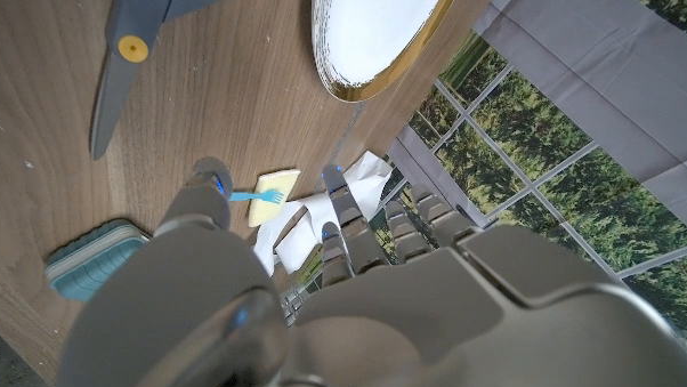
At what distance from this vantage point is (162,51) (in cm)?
19.9

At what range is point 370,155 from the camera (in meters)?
0.63

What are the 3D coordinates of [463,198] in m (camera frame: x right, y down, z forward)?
(0.296, 0.011, 0.625)

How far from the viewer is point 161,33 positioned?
0.19 m

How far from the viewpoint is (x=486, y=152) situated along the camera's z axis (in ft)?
1.88

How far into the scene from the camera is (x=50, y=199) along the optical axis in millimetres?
213

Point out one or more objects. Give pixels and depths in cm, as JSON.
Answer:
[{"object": "scissors", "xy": [137, 26], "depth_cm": 16.8}]

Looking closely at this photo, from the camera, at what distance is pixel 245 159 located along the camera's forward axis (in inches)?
13.75

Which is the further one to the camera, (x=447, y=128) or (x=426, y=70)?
(x=447, y=128)

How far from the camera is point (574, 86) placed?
1.505 ft

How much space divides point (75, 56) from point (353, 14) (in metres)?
0.24

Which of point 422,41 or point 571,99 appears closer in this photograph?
point 422,41

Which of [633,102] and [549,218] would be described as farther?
[549,218]

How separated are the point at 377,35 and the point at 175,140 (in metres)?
0.27

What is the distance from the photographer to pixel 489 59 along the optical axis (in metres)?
0.54

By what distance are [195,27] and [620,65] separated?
0.61 meters

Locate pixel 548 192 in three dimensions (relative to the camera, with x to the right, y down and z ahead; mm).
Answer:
(407, -1, 506)

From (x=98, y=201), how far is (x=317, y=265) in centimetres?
87.4
